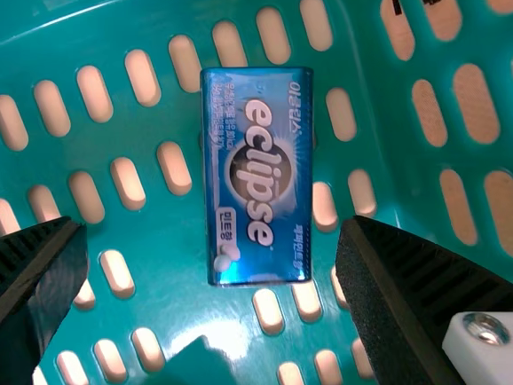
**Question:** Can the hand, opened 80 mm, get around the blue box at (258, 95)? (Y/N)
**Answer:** Y.

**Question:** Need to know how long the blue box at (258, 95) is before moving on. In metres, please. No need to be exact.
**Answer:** It measures roughly 0.07 m.

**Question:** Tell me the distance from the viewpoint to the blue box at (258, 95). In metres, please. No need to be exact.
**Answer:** Depth: 0.11 m.

